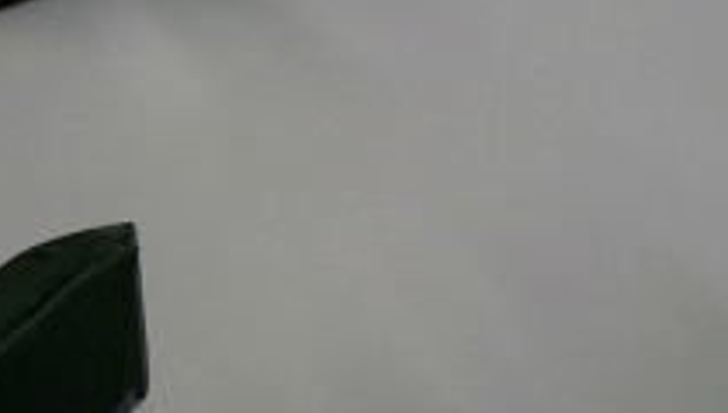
How much distance separates the camera from point (x=29, y=98)? (in centimeters) A rough figure will do.
=> 33
what's the real distance point (x=643, y=265) to point (x=12, y=81)
(in centimeters) A rough figure will do.
=> 27
Please determine how far apart point (x=29, y=98) and point (x=365, y=126) are. (in centimeters) A rough figure will do.
=> 15
What is the depth value of point (x=643, y=265)? (in centimeters) A rough figure will do.
=> 22
Tell me the distance from the viewpoint to point (x=518, y=85). (in centimeters) A rough figure will do.
=> 28
